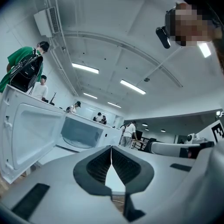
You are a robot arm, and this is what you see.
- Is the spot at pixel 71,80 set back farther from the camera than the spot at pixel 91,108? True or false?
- False.
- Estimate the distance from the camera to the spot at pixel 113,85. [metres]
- 4.27 metres.
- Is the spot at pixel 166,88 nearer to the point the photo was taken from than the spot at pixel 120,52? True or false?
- False.
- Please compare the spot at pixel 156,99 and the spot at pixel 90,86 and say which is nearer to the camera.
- The spot at pixel 156,99.
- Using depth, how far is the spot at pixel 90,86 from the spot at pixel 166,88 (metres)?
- 5.29 metres.
